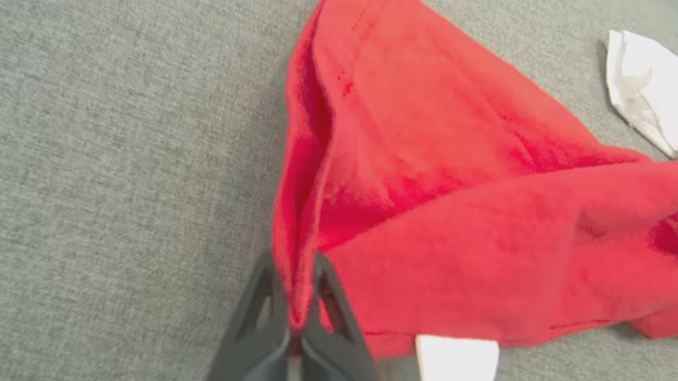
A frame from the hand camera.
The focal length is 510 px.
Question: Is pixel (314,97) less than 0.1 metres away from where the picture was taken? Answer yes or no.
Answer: No

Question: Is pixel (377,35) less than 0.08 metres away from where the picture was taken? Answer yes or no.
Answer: No

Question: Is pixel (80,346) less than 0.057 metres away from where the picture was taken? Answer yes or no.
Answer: No

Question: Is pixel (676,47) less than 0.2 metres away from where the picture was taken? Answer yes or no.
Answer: No

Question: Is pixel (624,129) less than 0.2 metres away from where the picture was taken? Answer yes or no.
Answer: No

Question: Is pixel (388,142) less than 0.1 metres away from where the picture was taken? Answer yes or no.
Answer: No

